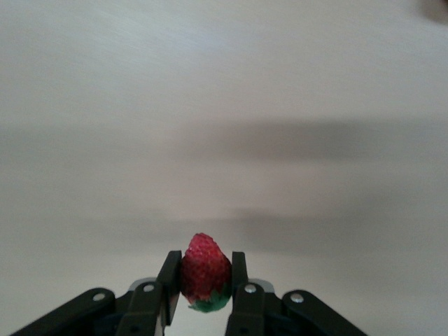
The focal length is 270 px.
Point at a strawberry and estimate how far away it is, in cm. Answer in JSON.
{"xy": [206, 269], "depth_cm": 13.8}
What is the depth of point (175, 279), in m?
0.136
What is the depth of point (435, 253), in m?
0.223
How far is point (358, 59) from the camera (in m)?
0.184
